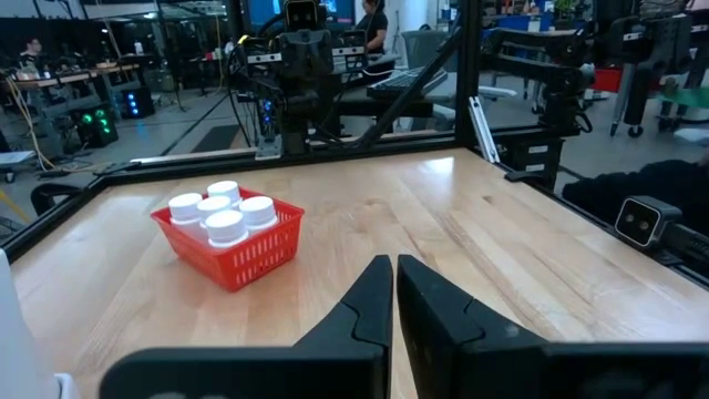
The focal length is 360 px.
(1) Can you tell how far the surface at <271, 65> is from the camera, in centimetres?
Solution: 52.8 cm.
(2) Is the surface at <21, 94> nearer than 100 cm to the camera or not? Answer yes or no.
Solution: No.
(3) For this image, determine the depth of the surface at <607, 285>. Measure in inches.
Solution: 13.5 in.
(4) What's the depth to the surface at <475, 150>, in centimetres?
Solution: 75.7 cm.
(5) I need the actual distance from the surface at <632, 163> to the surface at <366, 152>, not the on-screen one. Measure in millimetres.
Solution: 2865 mm.
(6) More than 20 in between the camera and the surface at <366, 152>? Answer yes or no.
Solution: Yes.
